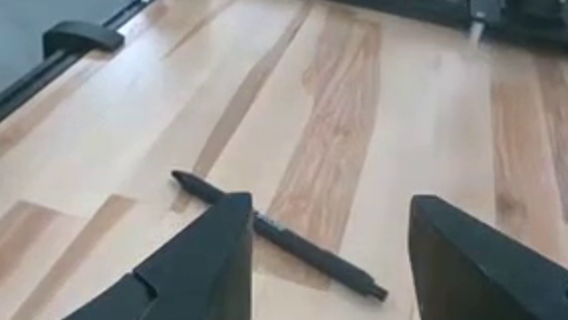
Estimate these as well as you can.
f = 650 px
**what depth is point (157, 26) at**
Approximately 56.6 centimetres.

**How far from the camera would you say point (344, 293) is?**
Point (344, 293) sits about 33.9 centimetres away.

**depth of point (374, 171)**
Somewhere near 43.1 centimetres.

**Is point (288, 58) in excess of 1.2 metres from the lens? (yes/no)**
No

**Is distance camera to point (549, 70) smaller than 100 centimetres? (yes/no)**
Yes

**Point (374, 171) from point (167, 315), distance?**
That's roughly 37.1 centimetres.

